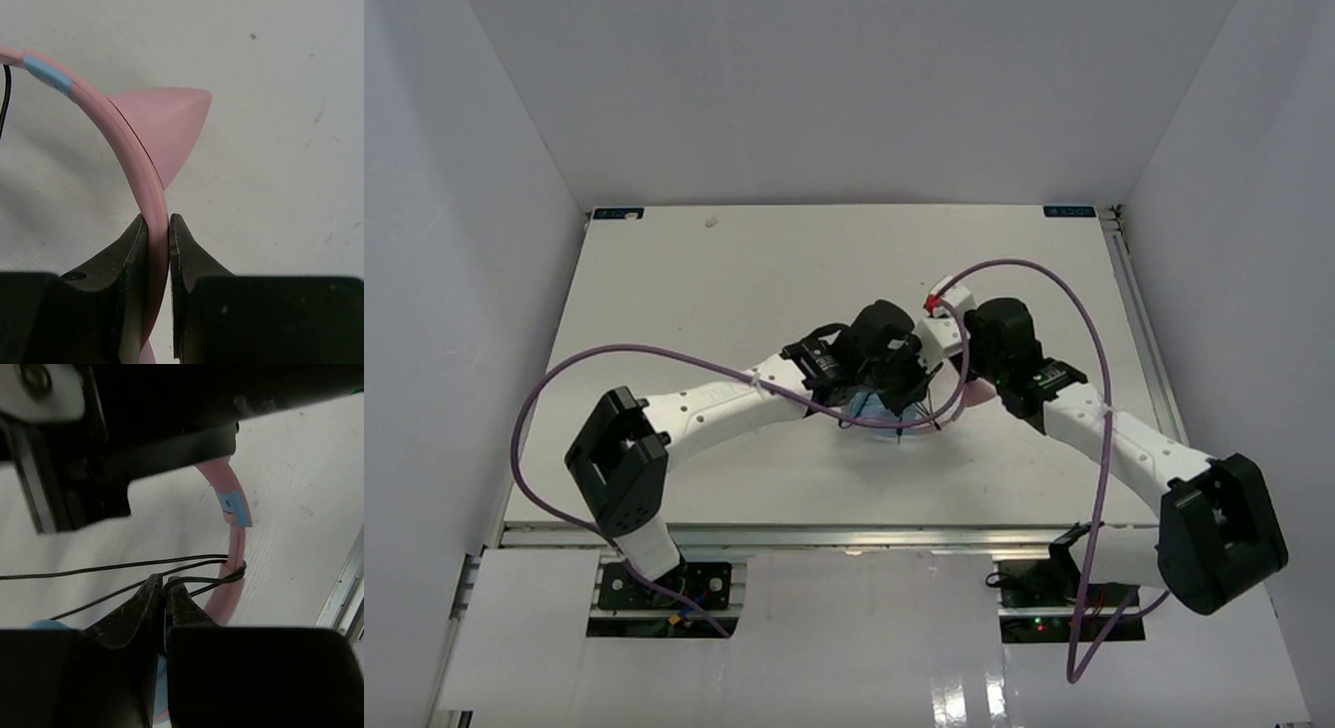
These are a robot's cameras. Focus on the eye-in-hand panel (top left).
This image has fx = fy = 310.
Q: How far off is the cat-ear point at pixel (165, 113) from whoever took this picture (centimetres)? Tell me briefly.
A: Roughly 13 cm from the viewpoint.
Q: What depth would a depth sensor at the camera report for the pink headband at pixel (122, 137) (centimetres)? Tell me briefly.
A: Approximately 12 cm.
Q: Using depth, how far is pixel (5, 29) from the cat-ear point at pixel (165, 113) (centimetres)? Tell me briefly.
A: My estimate is 20 cm.
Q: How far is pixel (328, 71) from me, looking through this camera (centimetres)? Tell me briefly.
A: It's roughly 34 cm from the lens.
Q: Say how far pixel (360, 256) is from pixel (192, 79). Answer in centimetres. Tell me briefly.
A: I get 26 cm.
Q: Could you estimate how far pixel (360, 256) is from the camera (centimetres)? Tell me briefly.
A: I'd estimate 33 cm.
